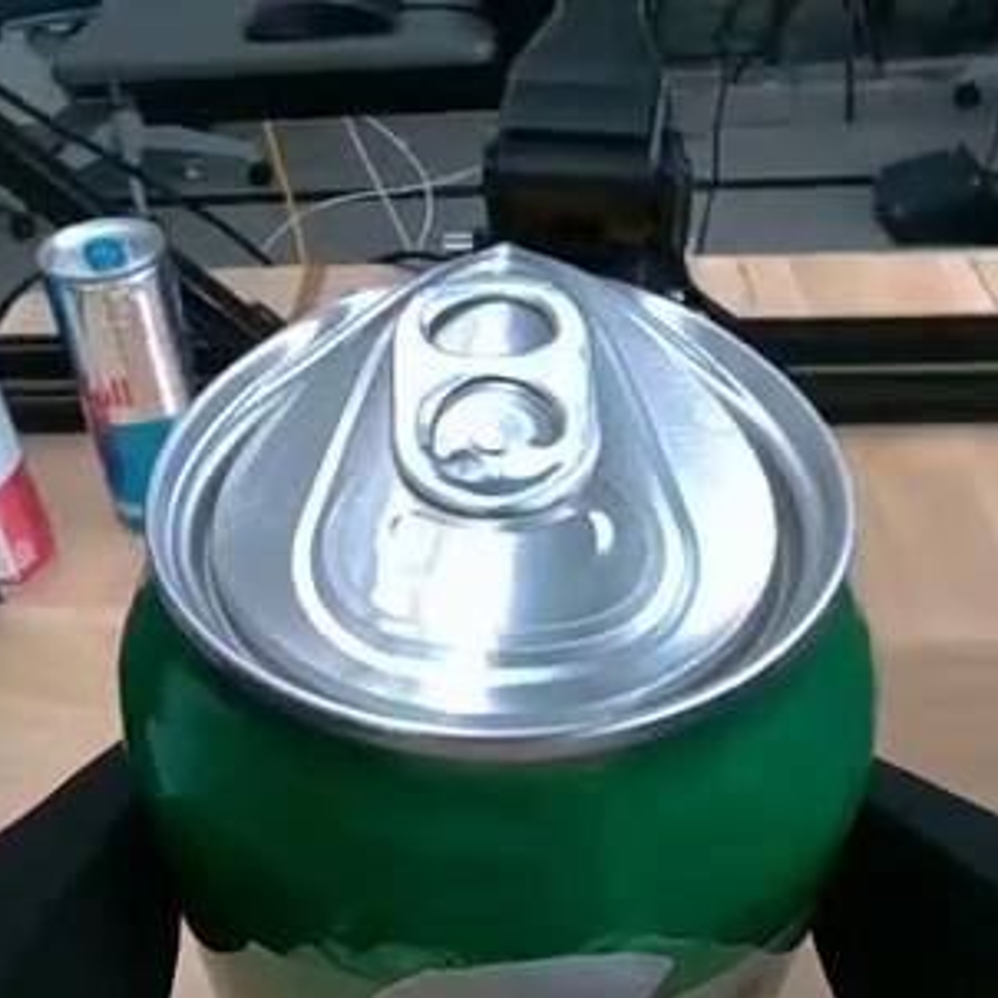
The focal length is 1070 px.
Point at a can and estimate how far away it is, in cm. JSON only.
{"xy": [494, 728], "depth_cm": 6.5}
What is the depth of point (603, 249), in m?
0.480
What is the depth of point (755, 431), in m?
0.084
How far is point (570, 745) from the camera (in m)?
0.065
